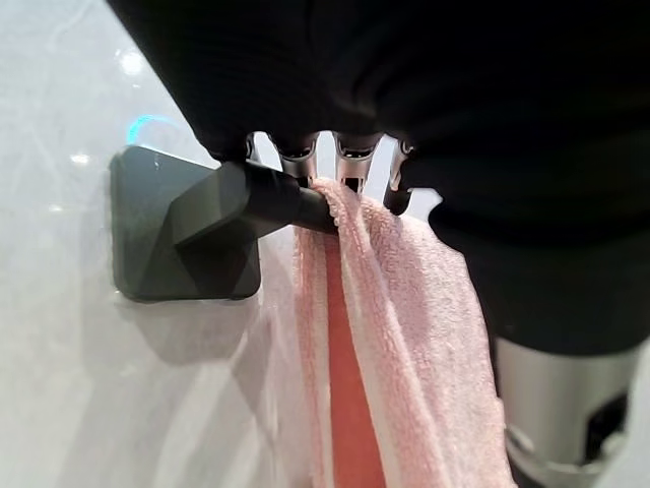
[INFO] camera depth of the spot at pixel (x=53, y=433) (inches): 4.7
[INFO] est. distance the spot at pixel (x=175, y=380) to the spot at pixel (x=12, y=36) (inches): 6.5
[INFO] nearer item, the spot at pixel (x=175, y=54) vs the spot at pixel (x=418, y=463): spot at pixel (x=175, y=54)
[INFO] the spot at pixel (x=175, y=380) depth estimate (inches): 6.0
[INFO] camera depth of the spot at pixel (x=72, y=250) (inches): 5.2
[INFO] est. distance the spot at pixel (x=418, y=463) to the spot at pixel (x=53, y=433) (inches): 5.8
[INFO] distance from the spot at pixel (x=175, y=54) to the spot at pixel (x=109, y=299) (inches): 4.6
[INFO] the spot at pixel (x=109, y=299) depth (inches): 5.5
